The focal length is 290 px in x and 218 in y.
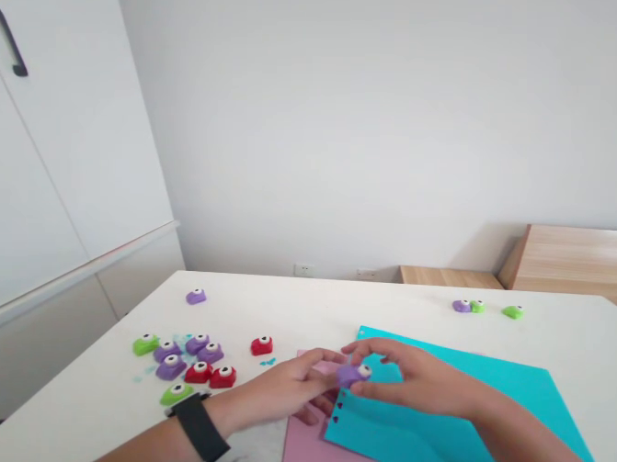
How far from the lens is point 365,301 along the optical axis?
0.579 m

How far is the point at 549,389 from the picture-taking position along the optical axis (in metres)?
0.371

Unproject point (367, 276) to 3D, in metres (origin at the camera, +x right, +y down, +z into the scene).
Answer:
(0.266, 0.270, 1.259)

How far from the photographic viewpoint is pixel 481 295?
0.582 m

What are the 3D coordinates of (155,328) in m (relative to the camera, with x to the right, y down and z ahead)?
(-0.262, 0.224, 0.523)

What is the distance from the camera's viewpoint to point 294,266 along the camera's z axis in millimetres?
1372

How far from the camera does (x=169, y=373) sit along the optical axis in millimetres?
409

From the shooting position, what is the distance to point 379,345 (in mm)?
323

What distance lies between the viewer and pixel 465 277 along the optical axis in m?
1.162

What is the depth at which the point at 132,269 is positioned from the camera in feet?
3.151

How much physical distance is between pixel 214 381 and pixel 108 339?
0.731 ft

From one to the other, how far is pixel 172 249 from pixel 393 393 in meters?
1.042

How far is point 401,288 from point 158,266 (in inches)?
33.79

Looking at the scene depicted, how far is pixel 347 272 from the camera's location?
1.302 metres

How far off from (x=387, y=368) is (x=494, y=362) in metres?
0.252

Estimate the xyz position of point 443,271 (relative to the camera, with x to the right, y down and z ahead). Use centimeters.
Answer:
(59.3, 23.7, 119.8)
